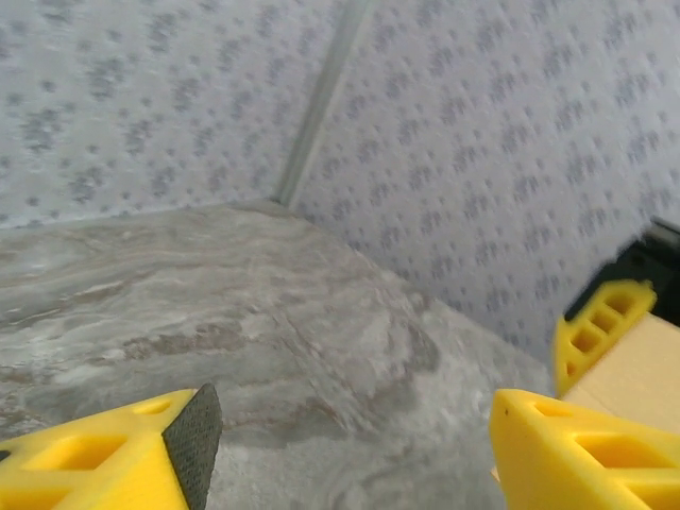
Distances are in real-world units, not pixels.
I want to know how far the spot at pixel column 383, row 113 is from the spot at pixel column 486, row 403. Tell me briefly.
Just about 534 millimetres.

How far is it from the spot at pixel column 579, row 169 over to the spot at pixel column 317, row 101? Tell me briefly.
My estimate is 484 millimetres.

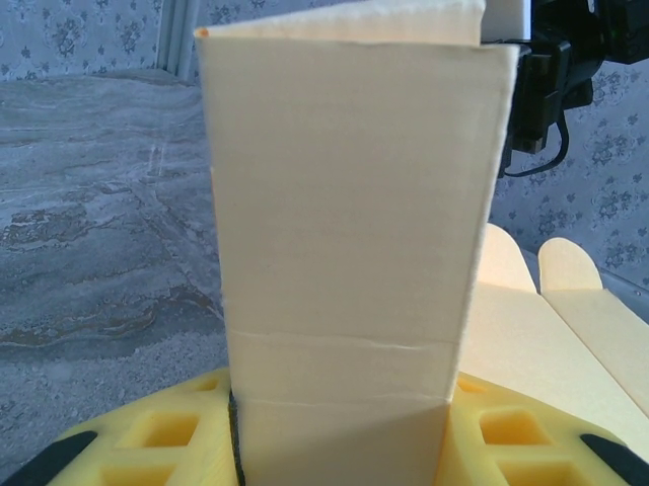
I want to know how far the spot at pixel column 619, row 36 is from the spot at pixel column 225, row 439. Tell me briefly.
Just about 302 millimetres.

How far is it from the spot at pixel column 211, row 253 over to the spot at pixel column 423, row 374? Tell me briefly.
My estimate is 295 millimetres.

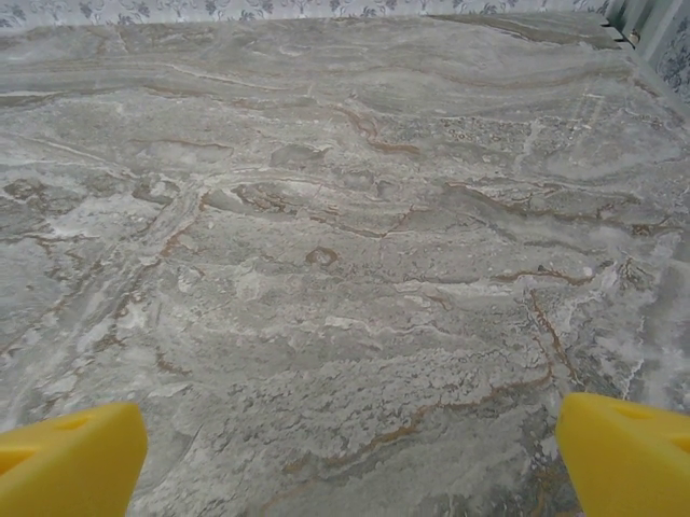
I want to know how far the spot at pixel column 102, row 354 is from the spot at pixel column 77, row 165. Tell me briefly.
Just about 134 millimetres.

How far is it from the spot at pixel column 381, row 339 over to the spot at pixel column 61, row 283? Tell me briefly.
My estimate is 150 millimetres.

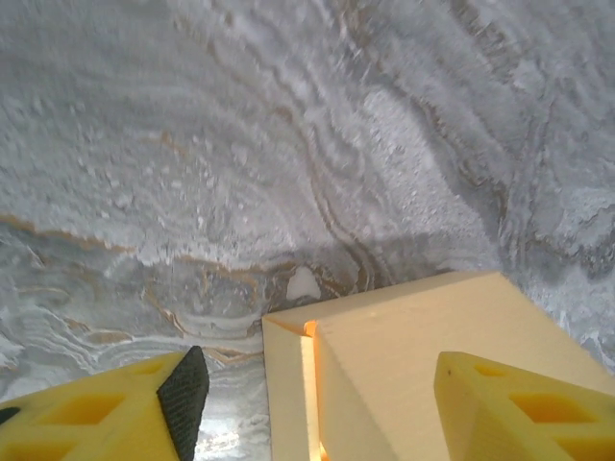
I want to know how far the spot at pixel column 536, row 51 is from the spot at pixel column 332, row 157. Tell me briefly.
Just about 265 millimetres.

How far is it from the spot at pixel column 201, row 206 over to the spot at pixel column 62, row 262? Tell me briefly.
My estimate is 58 millimetres.

